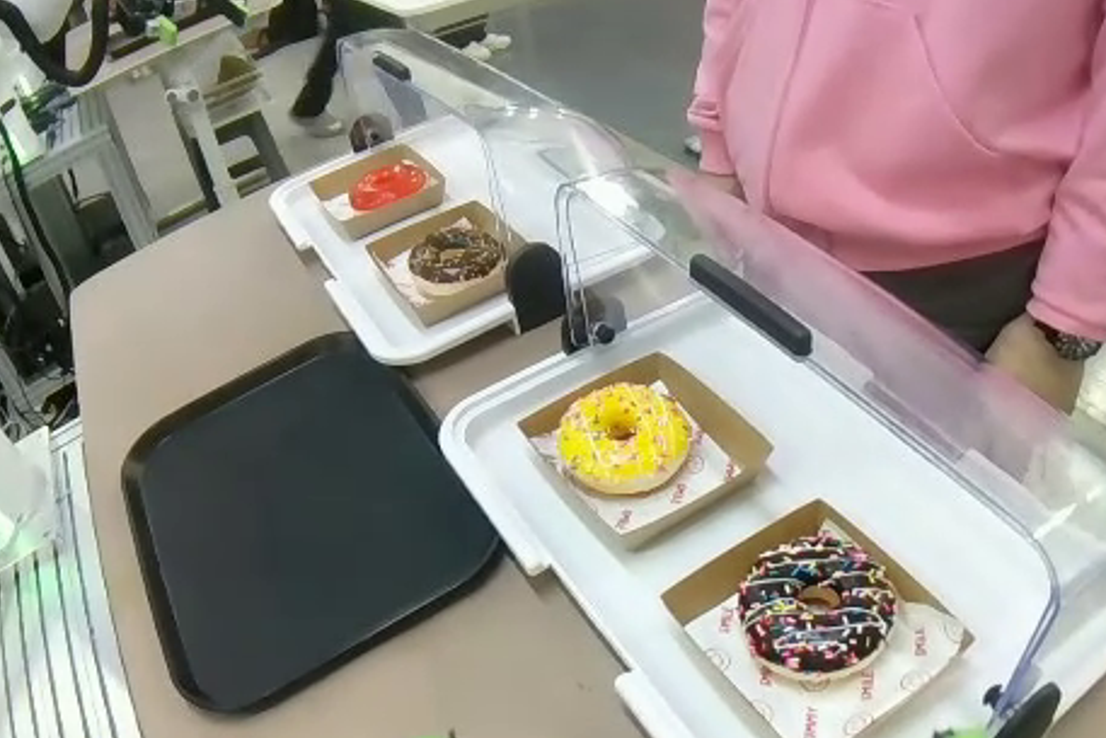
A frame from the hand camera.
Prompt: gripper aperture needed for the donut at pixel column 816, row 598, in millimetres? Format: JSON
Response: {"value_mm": 86}

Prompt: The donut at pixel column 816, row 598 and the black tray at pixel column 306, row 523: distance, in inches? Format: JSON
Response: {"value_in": 16}

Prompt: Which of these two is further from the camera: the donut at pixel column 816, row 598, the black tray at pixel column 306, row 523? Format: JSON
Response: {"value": "black tray"}

